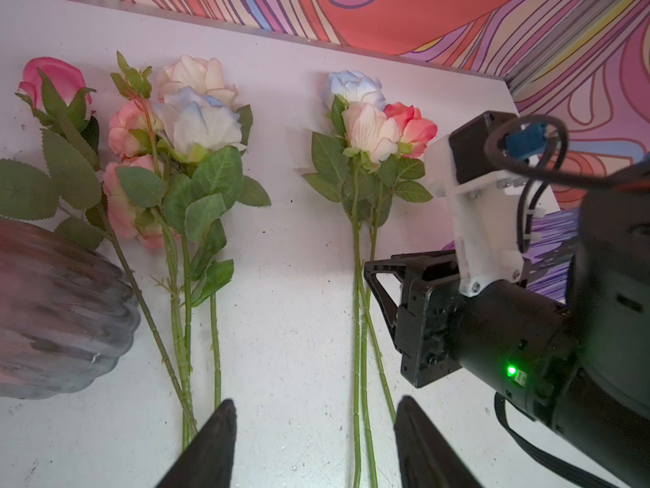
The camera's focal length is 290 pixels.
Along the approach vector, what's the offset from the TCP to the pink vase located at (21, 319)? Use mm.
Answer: 41 millimetres.
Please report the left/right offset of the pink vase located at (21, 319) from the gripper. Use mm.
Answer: 128 millimetres left.
